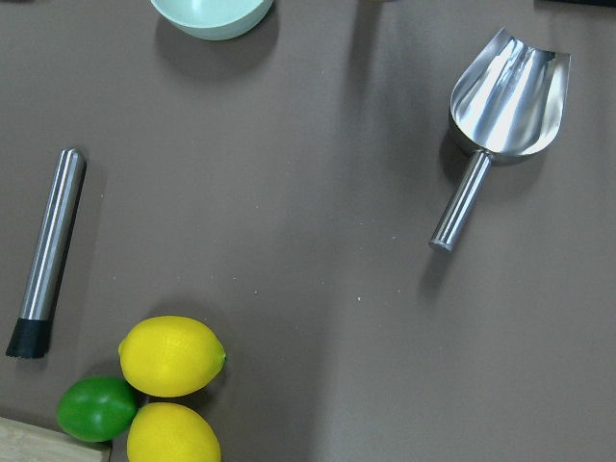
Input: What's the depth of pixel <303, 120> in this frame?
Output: It's 0.449 m away.
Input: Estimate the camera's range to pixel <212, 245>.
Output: Its depth is about 0.434 m.
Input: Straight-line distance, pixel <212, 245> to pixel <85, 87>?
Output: About 0.229 m.
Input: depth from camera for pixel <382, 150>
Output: Looks like 0.435 m.
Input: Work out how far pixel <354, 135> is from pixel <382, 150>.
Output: They're about 0.032 m apart.
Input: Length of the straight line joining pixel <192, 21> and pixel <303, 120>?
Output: Roughly 0.161 m in a straight line.
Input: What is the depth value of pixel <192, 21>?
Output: 0.469 m from the camera.
